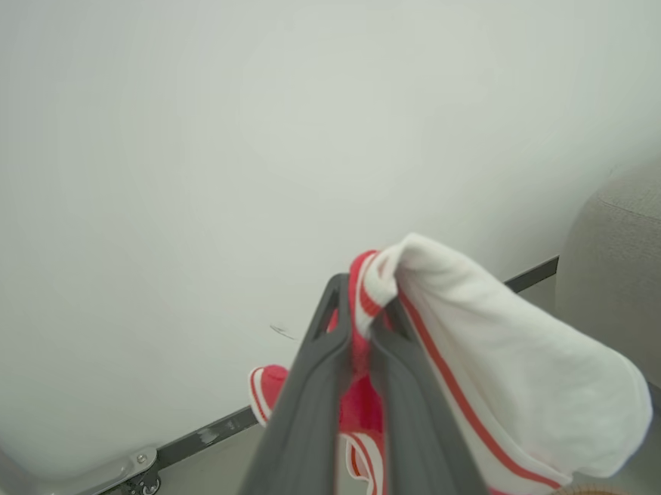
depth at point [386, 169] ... 672 mm
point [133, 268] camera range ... 612 mm
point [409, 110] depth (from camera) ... 645 mm
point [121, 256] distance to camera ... 601 mm
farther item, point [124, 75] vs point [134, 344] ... Point [134, 344]
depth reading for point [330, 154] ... 637 mm
